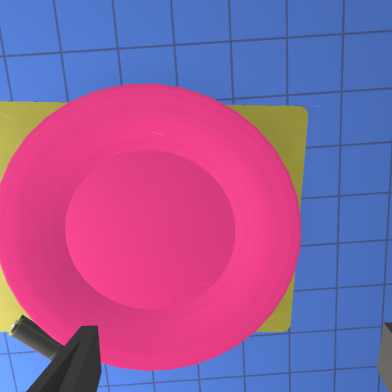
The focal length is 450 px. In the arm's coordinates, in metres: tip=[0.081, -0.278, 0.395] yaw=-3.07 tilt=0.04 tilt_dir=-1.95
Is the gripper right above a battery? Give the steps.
Battery: at (35, 337)
Where the gripper would land: (199, 138)
Error right in the image ≈ -0.154 m
Error up in the image ≈ -0.184 m
Image right, in the arm's axes = (cos(yaw), sin(yaw)) = (cos(-3.07), sin(-3.07)) = (-0.997, -0.072)
Image up, in the arm's axes = (-sin(yaw), cos(yaw)) = (0.072, -0.997)
Move = error right · image right + error up · image up = -0.154 · (-0.997, -0.072) + (-0.184) · (0.072, -0.997) = (0.140, 0.195) m
Goal = tip + move = (0.081, -0.278) + (0.140, 0.195) = (0.221, -0.083) m
Length of the move = √(0.140² + 0.195²) = 0.240 m
Lined up (within 0.02 m)? 0.240 ≥ 0.02, so no
